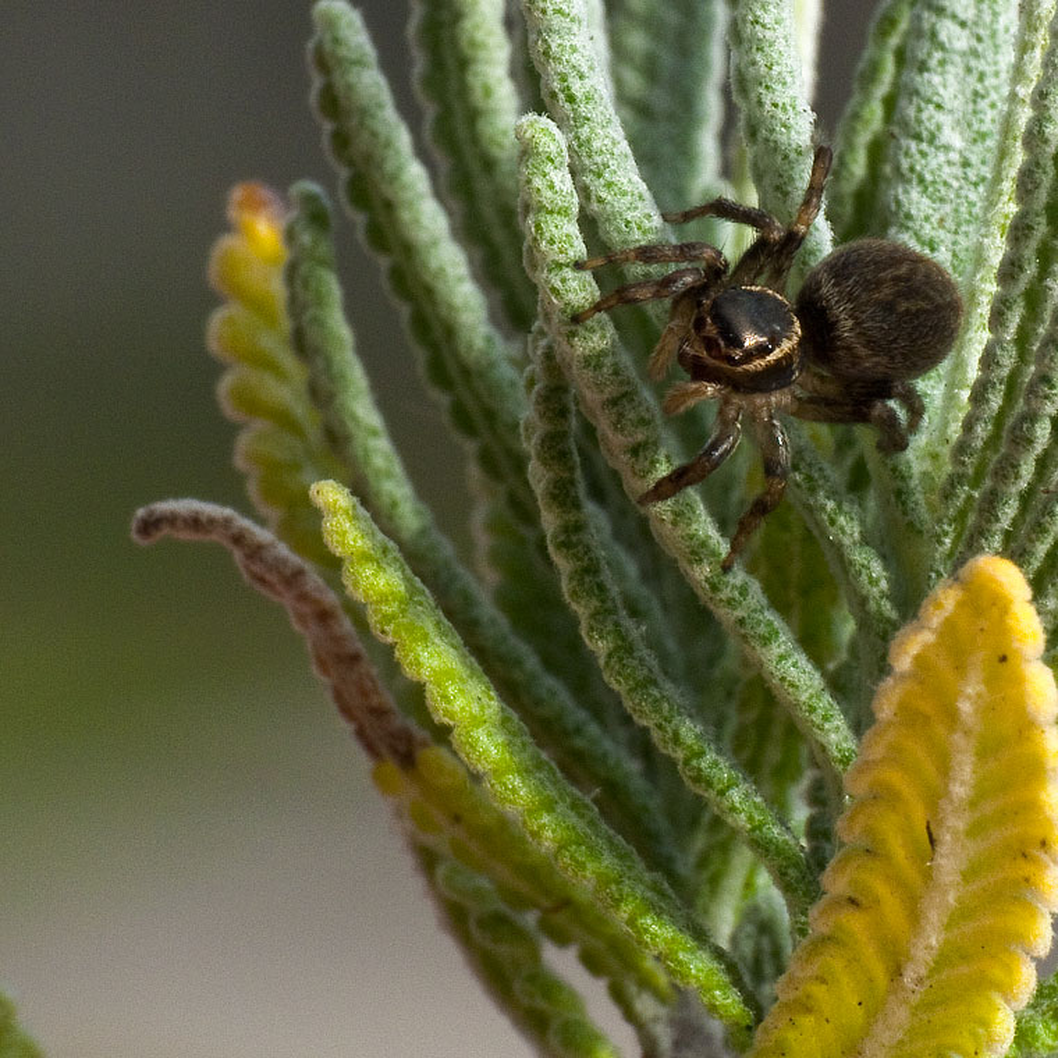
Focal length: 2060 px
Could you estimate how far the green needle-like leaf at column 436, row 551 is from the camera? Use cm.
4.2 centimeters.

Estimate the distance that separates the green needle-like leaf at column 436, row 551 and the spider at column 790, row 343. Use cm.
0.9 centimeters.

